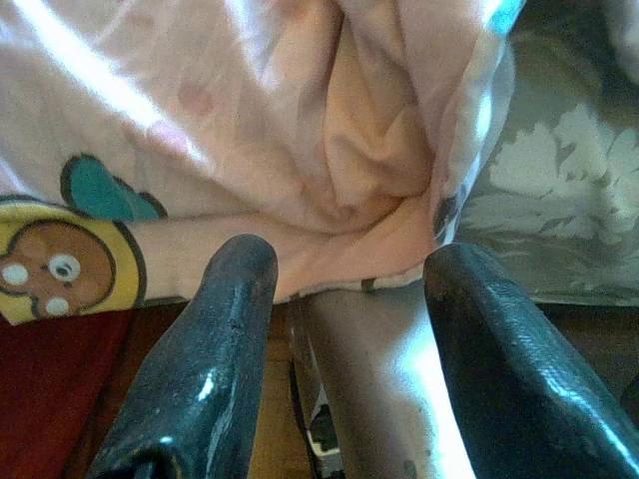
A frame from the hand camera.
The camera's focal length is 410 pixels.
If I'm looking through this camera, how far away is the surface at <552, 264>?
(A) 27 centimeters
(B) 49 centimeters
A
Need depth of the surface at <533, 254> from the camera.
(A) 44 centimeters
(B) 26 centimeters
B
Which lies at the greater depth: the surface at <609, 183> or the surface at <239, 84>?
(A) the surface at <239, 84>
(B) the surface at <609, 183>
B
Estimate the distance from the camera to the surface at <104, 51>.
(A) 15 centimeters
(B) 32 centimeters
A
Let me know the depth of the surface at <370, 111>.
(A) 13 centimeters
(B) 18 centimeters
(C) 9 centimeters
A
